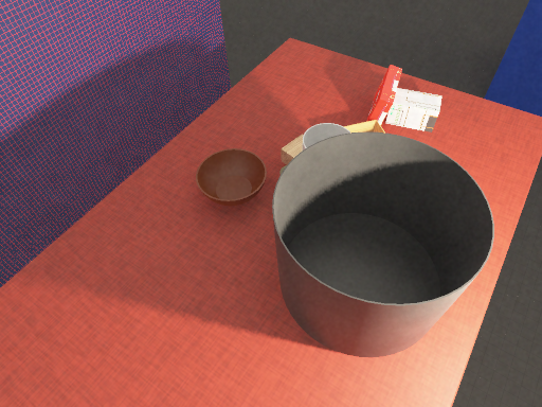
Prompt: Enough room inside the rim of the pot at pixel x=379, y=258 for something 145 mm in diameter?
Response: Yes.

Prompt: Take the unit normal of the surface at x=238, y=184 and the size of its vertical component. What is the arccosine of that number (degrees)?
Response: 1

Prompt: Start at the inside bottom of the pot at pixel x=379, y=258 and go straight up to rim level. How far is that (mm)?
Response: 176

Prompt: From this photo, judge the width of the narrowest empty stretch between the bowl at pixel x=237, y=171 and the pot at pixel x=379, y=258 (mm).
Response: 85

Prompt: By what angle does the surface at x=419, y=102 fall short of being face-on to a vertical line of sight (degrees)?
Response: 1

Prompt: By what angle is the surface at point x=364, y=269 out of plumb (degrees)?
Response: 90

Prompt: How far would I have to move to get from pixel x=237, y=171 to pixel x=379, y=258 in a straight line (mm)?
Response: 298

